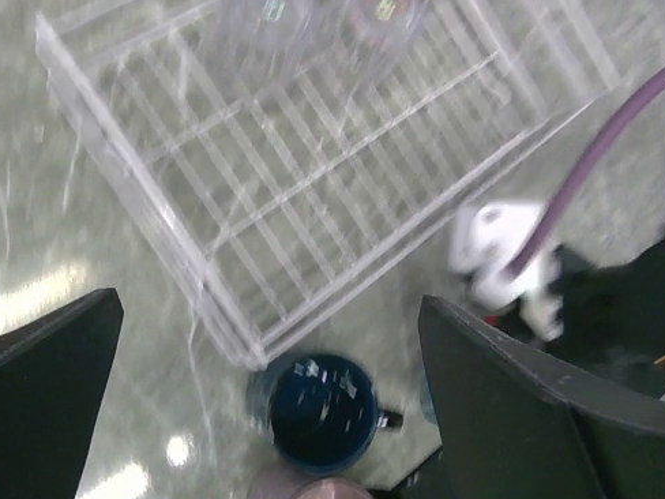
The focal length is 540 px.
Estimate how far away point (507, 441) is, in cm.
9.0
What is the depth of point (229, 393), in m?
0.459
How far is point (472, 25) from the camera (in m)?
0.597
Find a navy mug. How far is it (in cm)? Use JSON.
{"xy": [314, 402], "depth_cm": 45.8}
